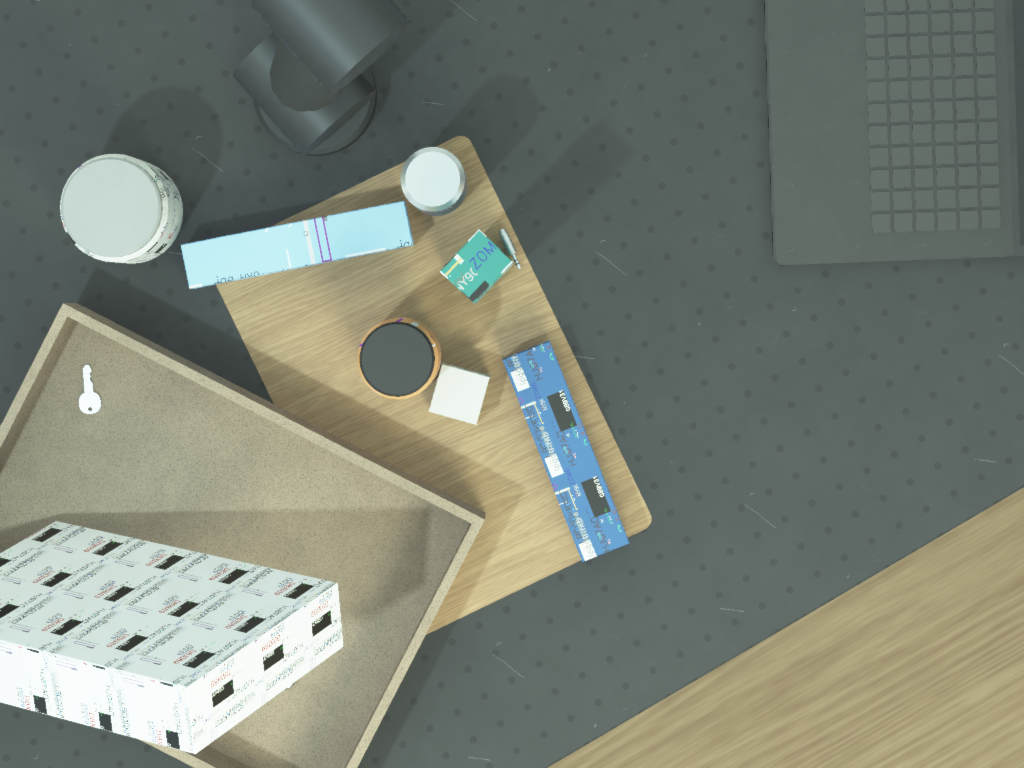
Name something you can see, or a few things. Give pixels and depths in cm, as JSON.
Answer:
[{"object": "box", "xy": [565, 451], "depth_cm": 239.9}]

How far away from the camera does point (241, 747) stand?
96.19 inches

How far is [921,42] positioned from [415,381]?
1.747ft

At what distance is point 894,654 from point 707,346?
0.758 meters

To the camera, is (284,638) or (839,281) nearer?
(284,638)

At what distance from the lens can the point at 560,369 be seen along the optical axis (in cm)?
239.8

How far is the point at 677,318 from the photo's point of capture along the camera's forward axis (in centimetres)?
243.5

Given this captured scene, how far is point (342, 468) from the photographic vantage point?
2436mm

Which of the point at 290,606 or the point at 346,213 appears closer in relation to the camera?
the point at 290,606

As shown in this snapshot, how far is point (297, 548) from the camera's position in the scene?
2.438 metres

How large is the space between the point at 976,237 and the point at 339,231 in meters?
0.550

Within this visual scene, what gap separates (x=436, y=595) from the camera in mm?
2367

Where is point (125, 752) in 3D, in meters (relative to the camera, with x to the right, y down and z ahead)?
(-0.338, 0.322, 2.447)

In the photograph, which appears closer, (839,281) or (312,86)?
(312,86)

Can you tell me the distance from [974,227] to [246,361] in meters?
0.642

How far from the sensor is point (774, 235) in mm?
2421

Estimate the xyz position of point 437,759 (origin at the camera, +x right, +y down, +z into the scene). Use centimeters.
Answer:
(-6.5, 32.8, 244.7)

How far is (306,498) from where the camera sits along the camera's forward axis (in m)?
2.436
